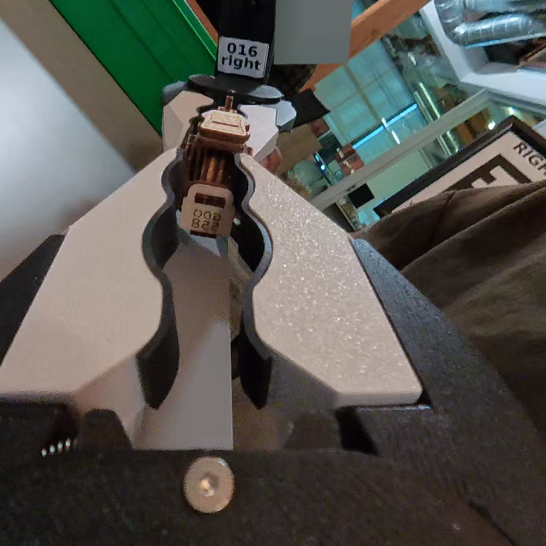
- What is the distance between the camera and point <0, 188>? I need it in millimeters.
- Looks like 182 mm.
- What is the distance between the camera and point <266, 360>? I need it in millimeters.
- Looks like 75 mm.
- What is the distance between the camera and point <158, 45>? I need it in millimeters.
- Looks like 386 mm.
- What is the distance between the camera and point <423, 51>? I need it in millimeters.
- Looks like 4862 mm.
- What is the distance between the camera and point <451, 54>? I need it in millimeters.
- Looks like 3890 mm.
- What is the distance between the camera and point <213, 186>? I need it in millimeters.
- Looks like 131 mm.
